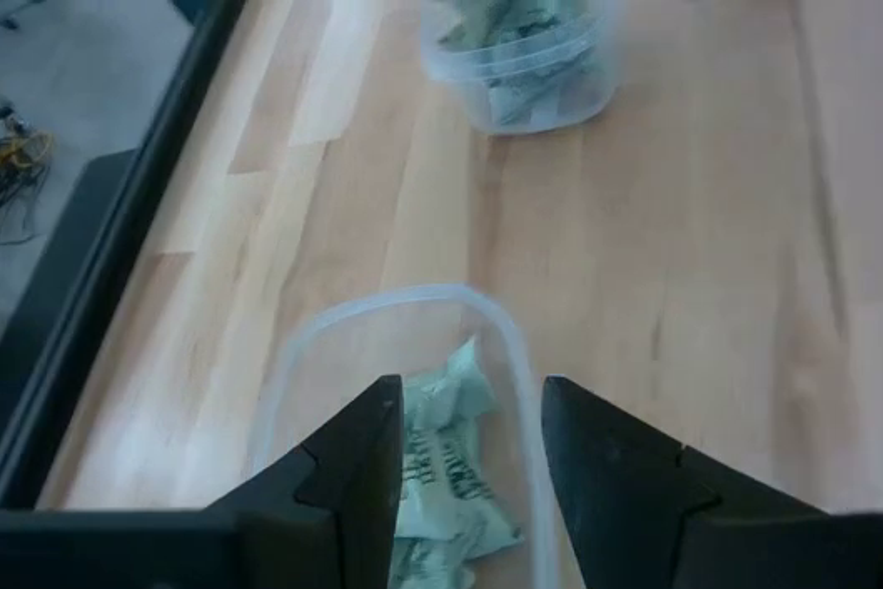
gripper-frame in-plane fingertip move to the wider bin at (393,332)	left by 25 millimeters, down by 37 millimeters
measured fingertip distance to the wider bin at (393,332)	131 millimeters
